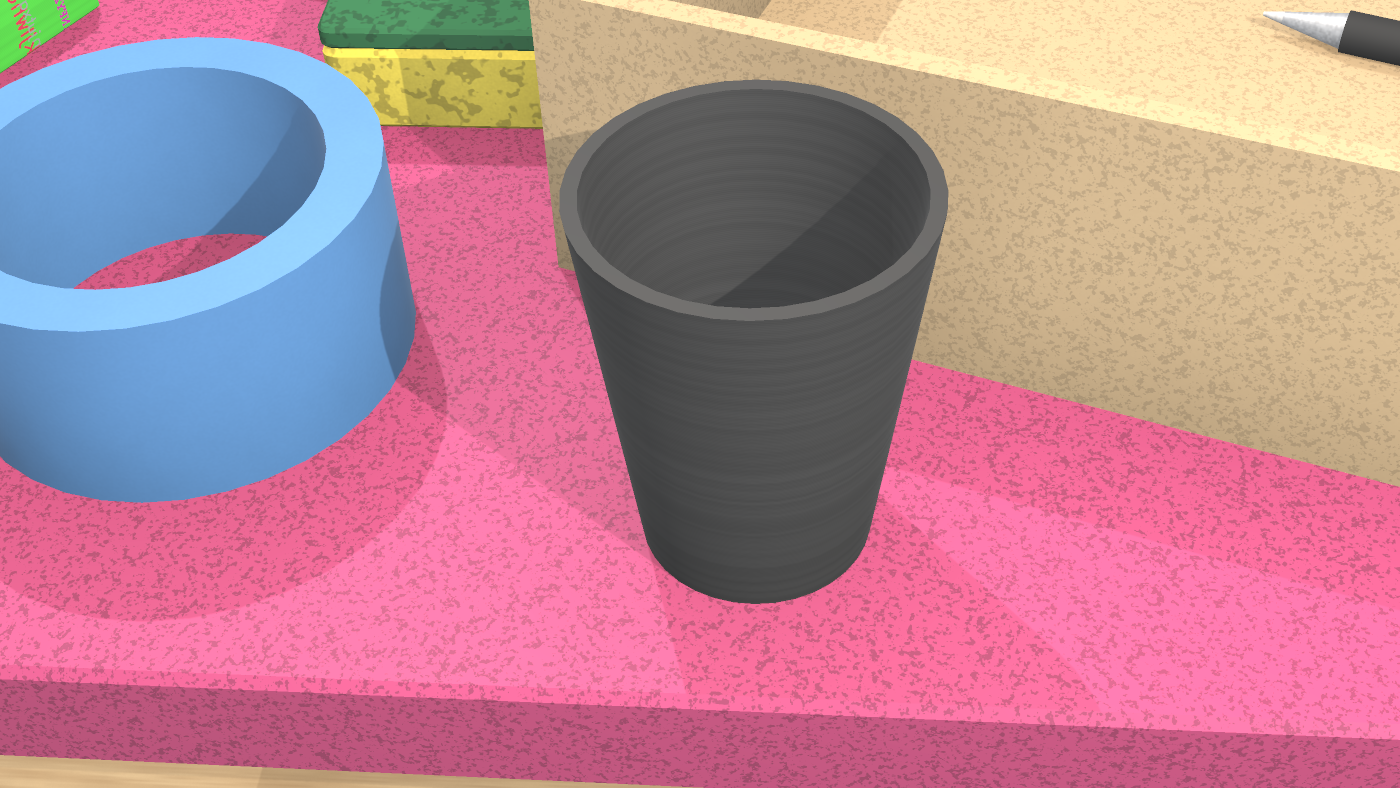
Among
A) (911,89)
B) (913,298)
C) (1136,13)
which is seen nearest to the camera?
(913,298)

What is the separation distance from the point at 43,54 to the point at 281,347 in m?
0.188

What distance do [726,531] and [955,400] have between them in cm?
7.9

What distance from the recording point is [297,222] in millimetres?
353

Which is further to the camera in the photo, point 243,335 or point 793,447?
point 243,335

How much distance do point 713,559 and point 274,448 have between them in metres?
0.099

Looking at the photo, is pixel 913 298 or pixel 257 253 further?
pixel 257 253

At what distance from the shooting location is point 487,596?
0.345 m

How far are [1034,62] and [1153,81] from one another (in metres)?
0.031

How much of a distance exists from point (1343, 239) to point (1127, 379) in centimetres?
5.8

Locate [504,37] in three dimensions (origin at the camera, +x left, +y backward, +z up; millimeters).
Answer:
(48, -434, 88)

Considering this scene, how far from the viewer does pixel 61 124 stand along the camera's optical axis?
392 millimetres

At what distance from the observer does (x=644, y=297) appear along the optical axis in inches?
11.06

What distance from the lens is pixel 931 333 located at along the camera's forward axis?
1.252ft

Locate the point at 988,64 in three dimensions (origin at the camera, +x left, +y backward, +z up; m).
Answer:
(-0.076, -0.465, 0.087)

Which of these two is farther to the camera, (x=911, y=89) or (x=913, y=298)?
(x=911, y=89)

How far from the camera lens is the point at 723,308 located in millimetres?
279

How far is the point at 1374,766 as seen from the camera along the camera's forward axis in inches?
12.73

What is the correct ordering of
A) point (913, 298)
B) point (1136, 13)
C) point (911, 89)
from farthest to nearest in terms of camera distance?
point (1136, 13)
point (911, 89)
point (913, 298)

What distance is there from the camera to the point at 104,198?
0.410 meters

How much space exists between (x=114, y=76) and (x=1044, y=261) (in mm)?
208

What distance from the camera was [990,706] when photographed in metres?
0.323

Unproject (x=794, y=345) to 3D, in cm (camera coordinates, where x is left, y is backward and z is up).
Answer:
(-1.5, -28.2, 0.8)
